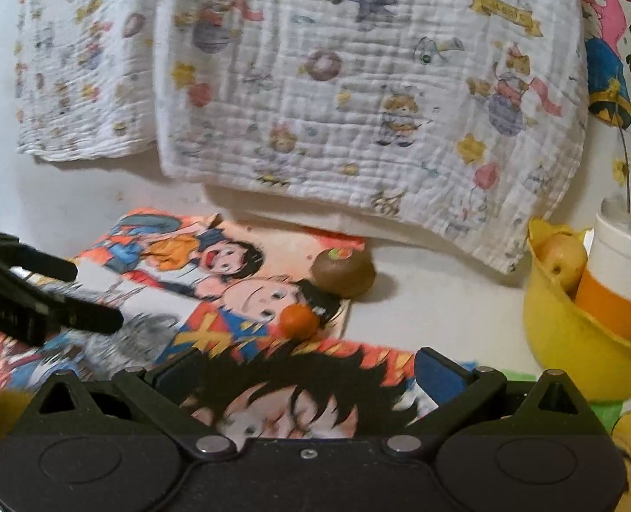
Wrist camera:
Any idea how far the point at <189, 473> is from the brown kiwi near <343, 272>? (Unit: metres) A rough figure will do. 0.27 meters.
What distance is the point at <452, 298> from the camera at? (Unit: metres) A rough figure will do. 0.33 meters.
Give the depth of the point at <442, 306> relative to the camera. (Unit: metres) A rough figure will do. 0.32 meters.
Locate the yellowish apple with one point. <565, 257>
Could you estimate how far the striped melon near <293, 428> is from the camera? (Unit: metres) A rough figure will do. I can't see the striped melon here.
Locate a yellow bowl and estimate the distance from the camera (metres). <563, 342>, 0.20 meters
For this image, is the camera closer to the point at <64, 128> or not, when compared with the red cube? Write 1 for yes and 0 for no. I'd need a view that shows the red cube, and this one doesn't.
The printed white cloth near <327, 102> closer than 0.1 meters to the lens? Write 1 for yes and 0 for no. 0
